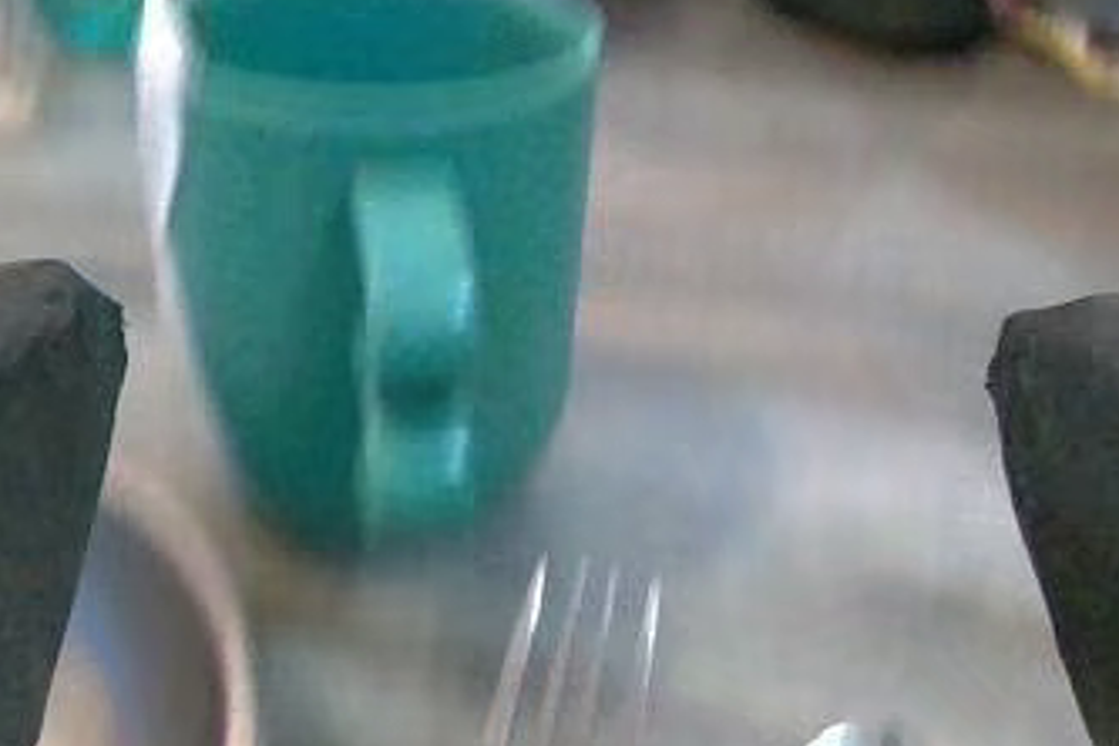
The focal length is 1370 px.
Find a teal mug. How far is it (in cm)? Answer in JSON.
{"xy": [364, 139], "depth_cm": 19.7}
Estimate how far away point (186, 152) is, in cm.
20.8
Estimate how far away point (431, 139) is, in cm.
19.9
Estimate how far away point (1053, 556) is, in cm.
9.2
